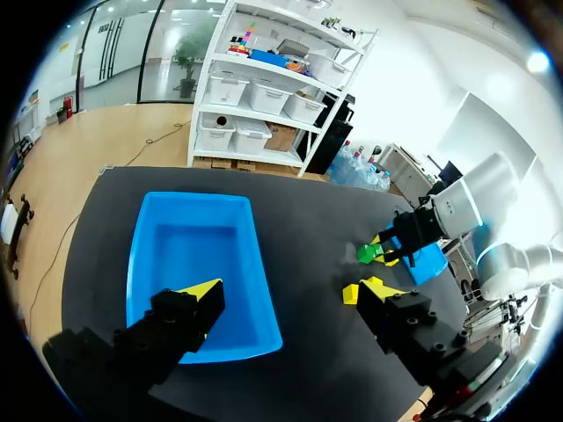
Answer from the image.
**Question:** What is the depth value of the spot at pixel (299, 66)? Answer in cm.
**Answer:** The camera is 113.5 centimetres from the spot at pixel (299, 66).

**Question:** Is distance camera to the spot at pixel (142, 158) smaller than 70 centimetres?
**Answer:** no

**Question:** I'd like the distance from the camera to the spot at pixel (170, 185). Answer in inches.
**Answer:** Depth: 12.8 inches.

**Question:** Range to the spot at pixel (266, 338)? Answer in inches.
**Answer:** 7.4 inches or so.

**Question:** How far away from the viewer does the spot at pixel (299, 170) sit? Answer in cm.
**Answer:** 186.7 centimetres or so.

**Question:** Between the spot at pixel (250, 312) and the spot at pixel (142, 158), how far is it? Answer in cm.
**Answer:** My estimate is 167.2 centimetres.

